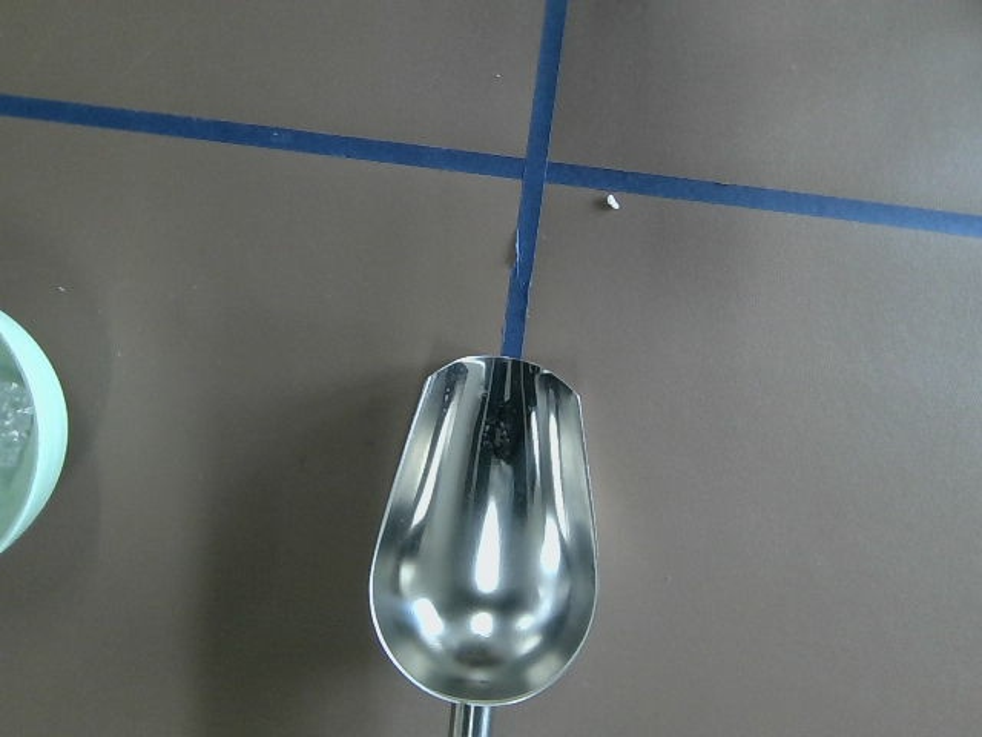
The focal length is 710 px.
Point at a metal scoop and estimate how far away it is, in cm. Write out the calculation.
Pixel: (482, 587)
Endpoints: (376, 545), (594, 545)
Apparent size = 594 - 376 = 218 px
True size ≈ 9.6 cm
Depth = focal length * true size / apparent size = 710 * 9.6 / 218 = 31.3 cm
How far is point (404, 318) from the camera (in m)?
0.335
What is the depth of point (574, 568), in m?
0.312
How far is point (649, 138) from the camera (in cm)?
33.3
